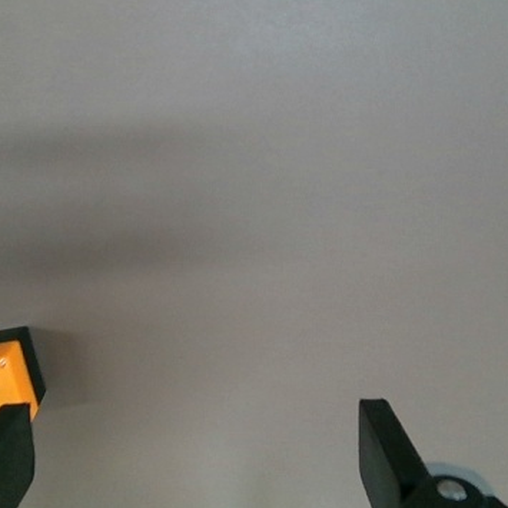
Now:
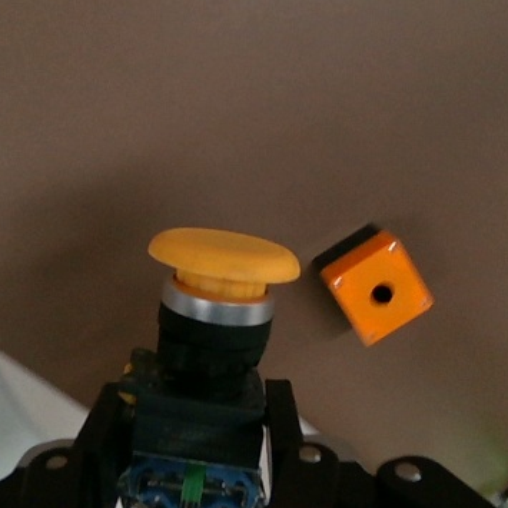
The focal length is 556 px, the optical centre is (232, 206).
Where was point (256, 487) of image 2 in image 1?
moved
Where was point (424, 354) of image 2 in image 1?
[48, 467]
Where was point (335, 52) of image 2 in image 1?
[33, 157]
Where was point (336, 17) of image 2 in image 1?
[43, 127]
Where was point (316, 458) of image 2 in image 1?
on the gripper
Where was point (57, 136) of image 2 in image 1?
out of view
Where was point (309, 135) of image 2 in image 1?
out of view
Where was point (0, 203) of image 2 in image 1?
out of view
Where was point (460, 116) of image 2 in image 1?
[141, 263]
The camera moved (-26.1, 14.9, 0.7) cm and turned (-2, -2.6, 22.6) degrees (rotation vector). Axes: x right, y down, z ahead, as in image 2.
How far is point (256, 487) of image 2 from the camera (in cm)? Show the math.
Match in image 1: it moved, so can't triangulate
Estimated depth ≈ 13.3 cm
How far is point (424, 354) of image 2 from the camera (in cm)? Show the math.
Match in image 1: (48, 467)
Lens distortion: small
Without the rotation = (48, 467) rotated by (2, 2.6, -22.6) degrees = (185, 486)
Shift in x = 185 - 424 = -239 px
Pixels from centre = 185 - 232 = -47 px
Depth = (focal length * move right - pixels from centre * move ahead) / shift = (556 * (-26.1) - (-47) * 0.7) / (-239) = (-14511.6 - (-32.9)) / (-239) = -14478.7 / (-239) = 60.6 cm
